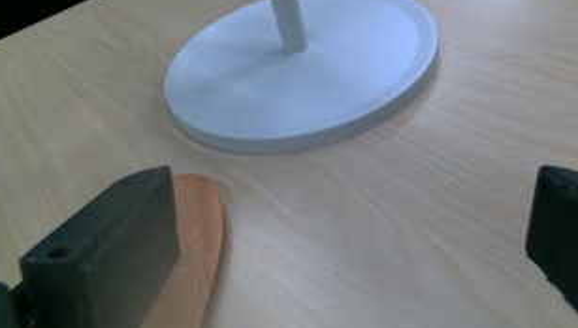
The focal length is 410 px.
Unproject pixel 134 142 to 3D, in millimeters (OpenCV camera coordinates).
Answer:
(-106, -15, 291)

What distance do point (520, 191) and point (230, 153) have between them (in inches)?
6.45

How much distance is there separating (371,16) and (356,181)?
0.162 metres

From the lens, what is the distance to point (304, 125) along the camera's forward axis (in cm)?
24.3

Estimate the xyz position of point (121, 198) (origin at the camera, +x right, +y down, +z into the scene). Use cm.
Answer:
(-3.2, 0.7, 8.1)

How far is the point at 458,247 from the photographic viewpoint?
0.177m

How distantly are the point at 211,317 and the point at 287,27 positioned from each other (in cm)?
20.1

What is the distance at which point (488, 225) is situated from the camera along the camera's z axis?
18.1cm

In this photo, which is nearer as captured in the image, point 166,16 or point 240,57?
point 240,57

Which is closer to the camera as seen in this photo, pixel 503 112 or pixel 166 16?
pixel 503 112

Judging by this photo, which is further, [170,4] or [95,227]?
[170,4]

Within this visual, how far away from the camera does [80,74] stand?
38.7 centimetres

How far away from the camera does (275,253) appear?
0.199 meters

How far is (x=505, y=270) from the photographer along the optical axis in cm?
16.5

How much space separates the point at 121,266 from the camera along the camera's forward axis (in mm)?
73

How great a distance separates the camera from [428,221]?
0.625ft

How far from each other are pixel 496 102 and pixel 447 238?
0.102m
